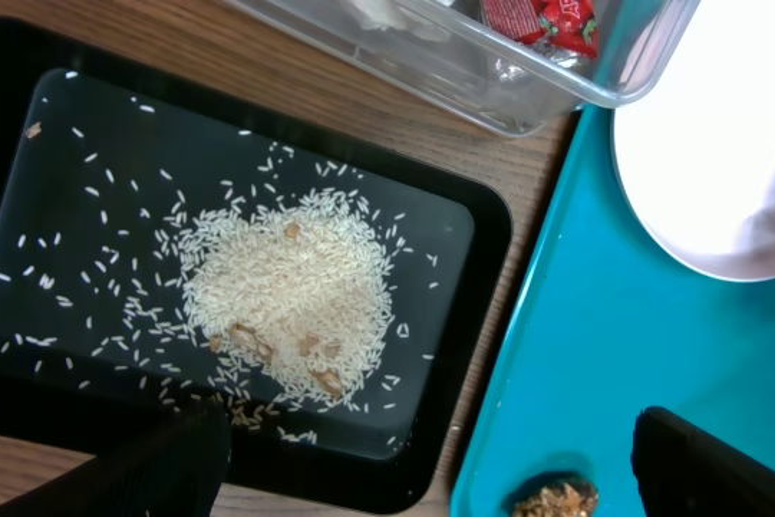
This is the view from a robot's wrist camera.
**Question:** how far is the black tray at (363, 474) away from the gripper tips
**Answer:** Estimated at 0.208 m.

